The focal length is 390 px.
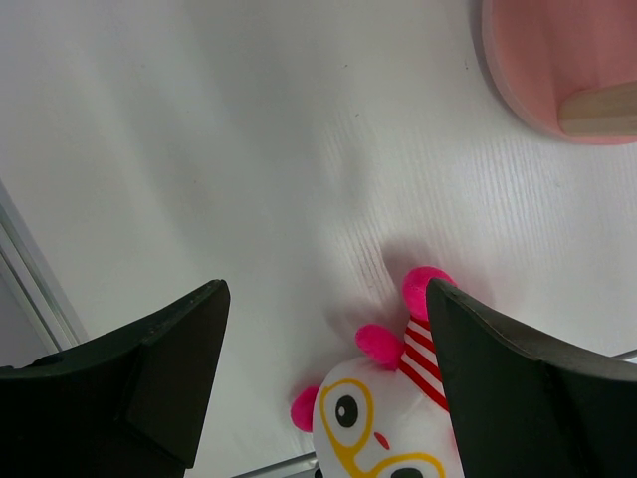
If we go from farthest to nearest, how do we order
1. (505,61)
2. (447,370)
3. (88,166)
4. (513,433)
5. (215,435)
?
(215,435) > (88,166) > (505,61) > (447,370) > (513,433)

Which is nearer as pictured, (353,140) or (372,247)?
(353,140)

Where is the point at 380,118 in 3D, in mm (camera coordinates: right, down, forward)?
(41, -88, 280)

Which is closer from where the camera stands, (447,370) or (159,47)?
(447,370)

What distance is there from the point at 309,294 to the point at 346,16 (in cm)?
20.4

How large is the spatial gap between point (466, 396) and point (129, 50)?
0.952 ft

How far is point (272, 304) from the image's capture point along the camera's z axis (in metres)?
0.314

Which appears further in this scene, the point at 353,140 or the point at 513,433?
the point at 353,140

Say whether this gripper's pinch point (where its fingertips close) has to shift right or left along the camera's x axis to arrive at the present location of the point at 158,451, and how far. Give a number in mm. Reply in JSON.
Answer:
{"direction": "left", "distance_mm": 39}

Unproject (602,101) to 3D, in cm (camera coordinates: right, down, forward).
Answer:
(16.1, -8.0, 22.1)

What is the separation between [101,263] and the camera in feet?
0.985

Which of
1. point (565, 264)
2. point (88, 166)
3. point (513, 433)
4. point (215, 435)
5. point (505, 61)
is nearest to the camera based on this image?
point (513, 433)

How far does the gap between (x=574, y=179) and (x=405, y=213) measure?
0.134 m

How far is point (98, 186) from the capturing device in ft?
0.937

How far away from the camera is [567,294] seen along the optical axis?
0.322m

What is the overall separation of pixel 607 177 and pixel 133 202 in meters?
0.363

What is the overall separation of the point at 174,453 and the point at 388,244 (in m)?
0.231

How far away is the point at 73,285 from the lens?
0.304m

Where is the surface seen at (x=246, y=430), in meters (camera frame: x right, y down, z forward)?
(-0.069, 0.170, 0.344)

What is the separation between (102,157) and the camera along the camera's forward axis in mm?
280

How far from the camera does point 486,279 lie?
31.6cm

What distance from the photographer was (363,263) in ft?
1.012

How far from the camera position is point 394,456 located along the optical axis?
0.817ft

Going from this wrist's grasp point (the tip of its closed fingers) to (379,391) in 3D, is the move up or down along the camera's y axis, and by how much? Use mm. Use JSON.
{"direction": "down", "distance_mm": 87}

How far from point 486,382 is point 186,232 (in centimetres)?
25.3

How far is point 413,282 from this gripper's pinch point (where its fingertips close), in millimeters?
130

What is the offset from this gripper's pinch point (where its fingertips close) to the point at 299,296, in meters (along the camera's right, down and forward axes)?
(-0.021, 0.026, 0.164)
